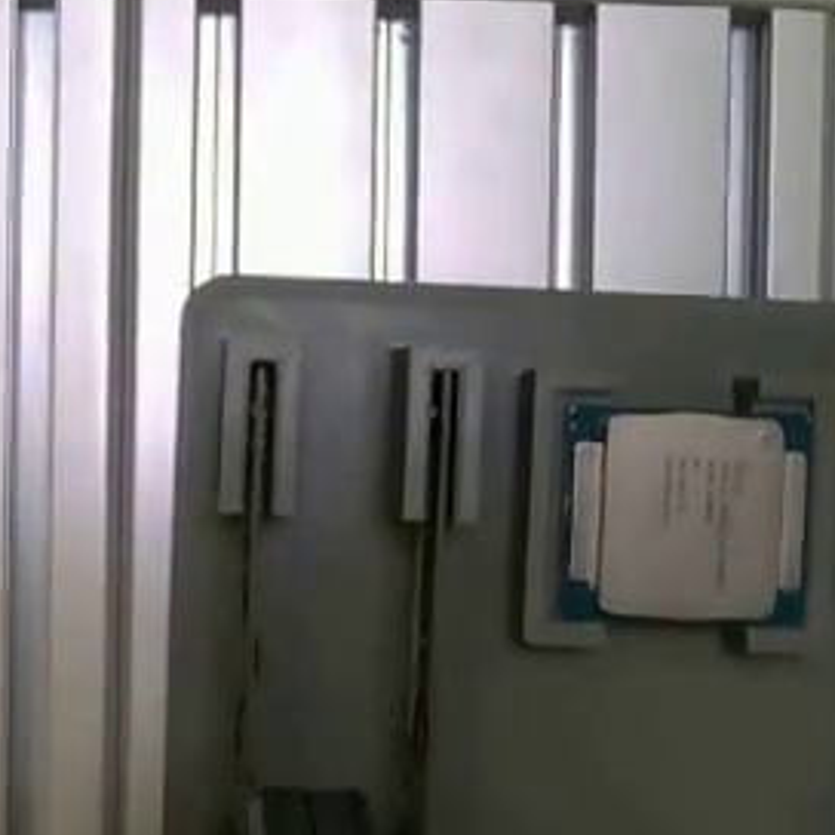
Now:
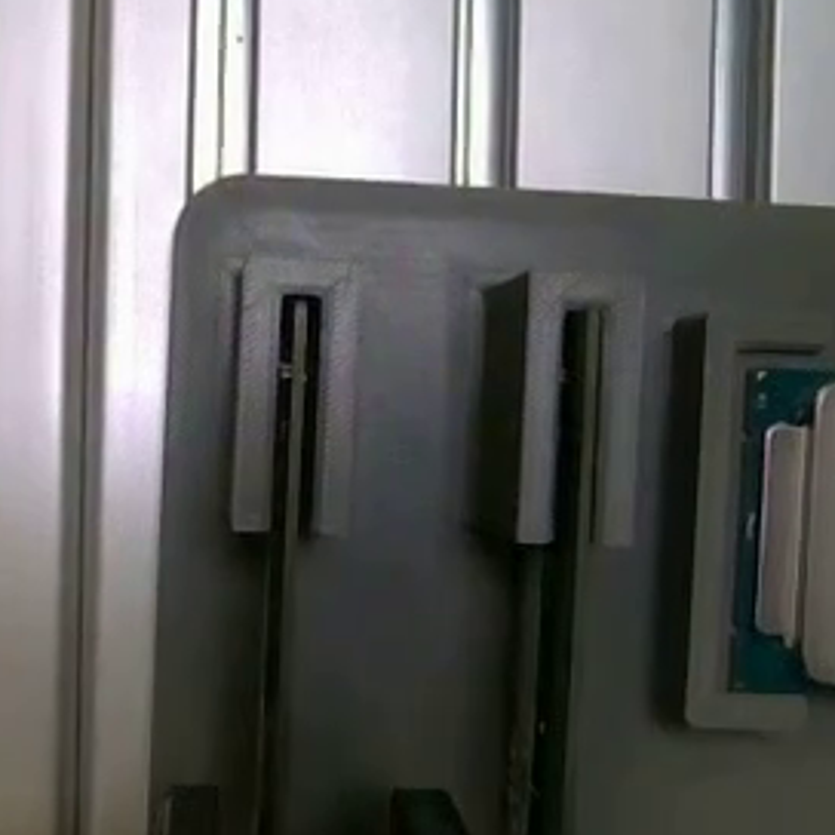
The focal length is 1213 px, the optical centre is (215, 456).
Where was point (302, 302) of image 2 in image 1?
[262, 366]
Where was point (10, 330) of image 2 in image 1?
[71, 379]
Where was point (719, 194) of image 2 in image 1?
[557, 282]
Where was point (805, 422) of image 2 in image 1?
[601, 440]
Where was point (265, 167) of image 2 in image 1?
[244, 267]
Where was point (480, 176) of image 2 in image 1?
[393, 266]
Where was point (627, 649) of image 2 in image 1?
[490, 593]
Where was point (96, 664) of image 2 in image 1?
[131, 606]
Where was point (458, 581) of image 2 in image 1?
[375, 548]
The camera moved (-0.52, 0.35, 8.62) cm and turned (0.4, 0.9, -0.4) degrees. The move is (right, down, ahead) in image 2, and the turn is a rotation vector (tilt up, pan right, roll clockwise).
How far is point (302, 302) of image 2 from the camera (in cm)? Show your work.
Match in image 1: (262, 366)
Lens distortion: small
Without the rotation = (262, 366) rotated by (-0.4, -0.9, 0.4) degrees = (244, 375)
Parallax in y = 375 − 302 = 73 px
Pixels from centre = 375 − 456 = -81 px
Depth = (focal length × move down − pixels from centre × move ahead) / parallax = (1213 × 0.35 − (-81) × 8.62) / 73 = (424.55 − (-698.22)) / 73 = 1122.77 / 73 = 15.4 cm
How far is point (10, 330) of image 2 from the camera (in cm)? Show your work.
Match in image 1: (71, 379)
Lens distortion: small
Without the rotation = (71, 379) rotated by (-0.4, -0.9, 0.4) degrees = (52, 386)
Parallax in y = 386 − 330 = 56 px
Pixels from centre = 386 − 456 = -70 px
Depth = (focal length × move down − pixels from centre × move ahead) / parallax = (1213 × 0.35 − (-70) × 8.62) / 56 = (424.55 − (-603.4)) / 56 = 1027.95 / 56 = 18.4 cm
